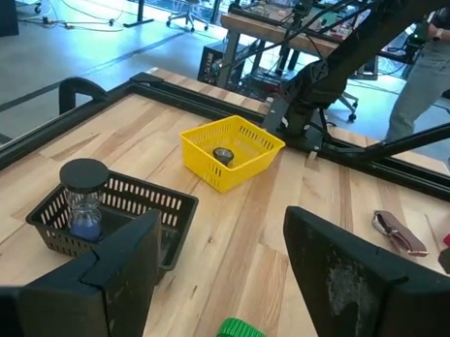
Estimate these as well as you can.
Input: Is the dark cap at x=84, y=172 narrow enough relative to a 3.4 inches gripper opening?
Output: yes
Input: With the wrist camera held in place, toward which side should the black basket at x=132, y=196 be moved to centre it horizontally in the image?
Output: right
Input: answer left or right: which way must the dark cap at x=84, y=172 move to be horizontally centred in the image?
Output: right
